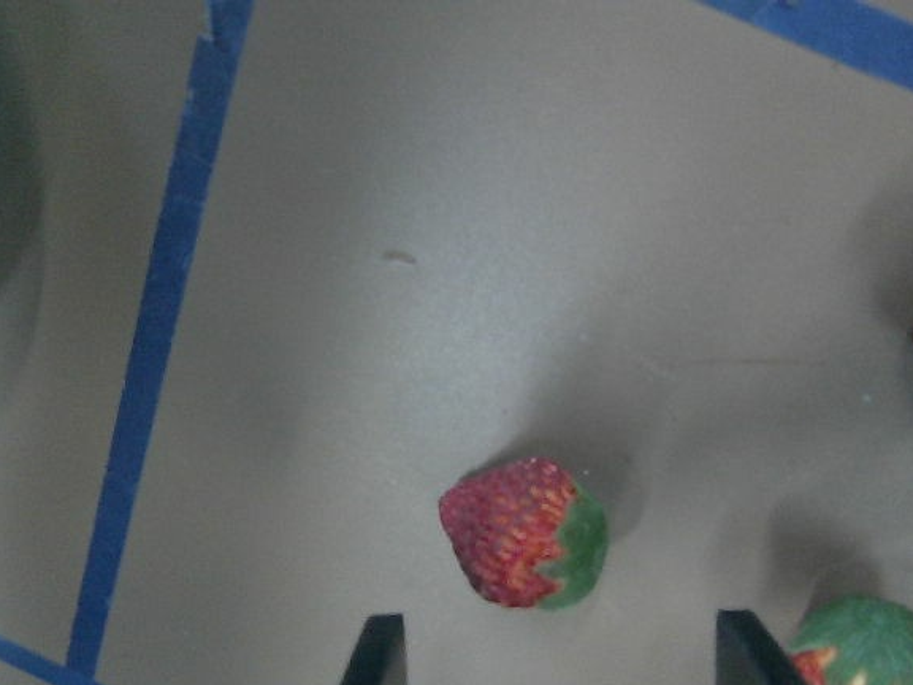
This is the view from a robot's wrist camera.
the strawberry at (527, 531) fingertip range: 0.032 meters.
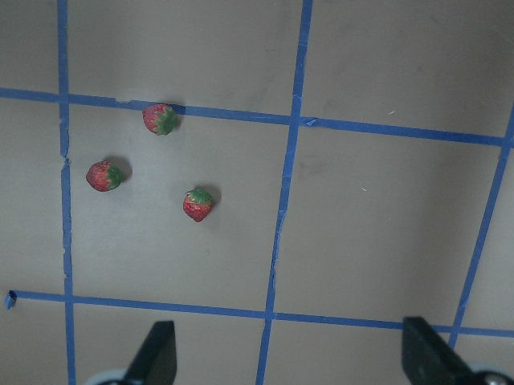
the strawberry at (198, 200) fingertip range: 0.248 meters.
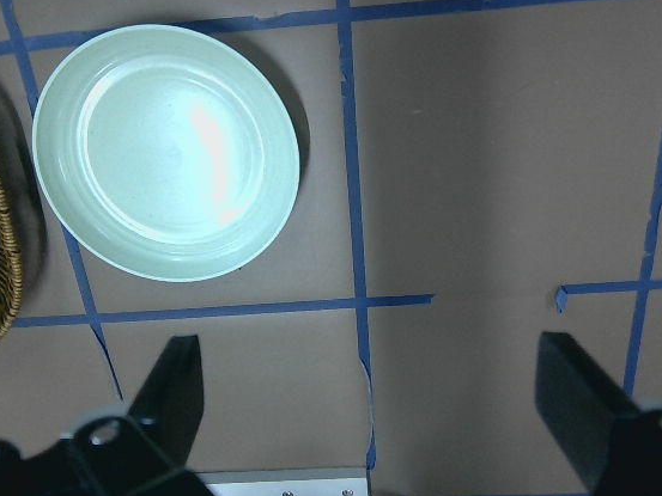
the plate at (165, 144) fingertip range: 0.310 meters.
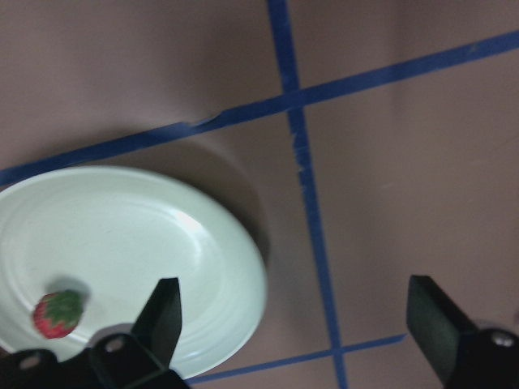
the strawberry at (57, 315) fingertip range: 0.181 meters.
